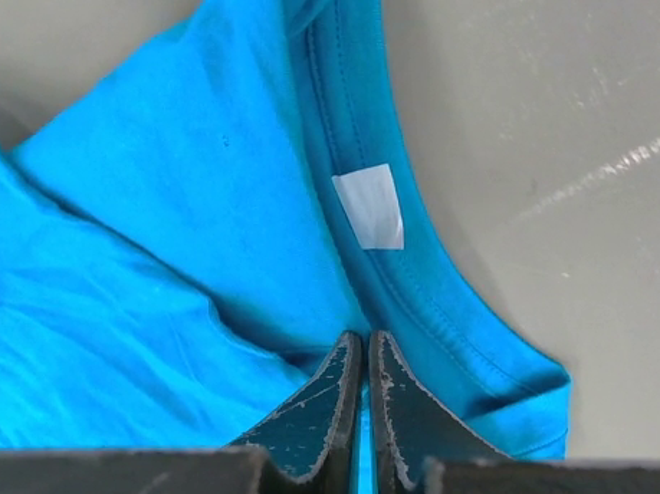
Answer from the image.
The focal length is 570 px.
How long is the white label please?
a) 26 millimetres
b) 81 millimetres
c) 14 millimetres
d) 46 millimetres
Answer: a)
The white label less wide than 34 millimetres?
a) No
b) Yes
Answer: b)
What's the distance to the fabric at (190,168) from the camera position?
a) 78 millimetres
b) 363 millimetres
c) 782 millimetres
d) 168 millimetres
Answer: d)
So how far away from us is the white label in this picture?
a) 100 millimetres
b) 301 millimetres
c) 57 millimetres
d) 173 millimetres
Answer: d)
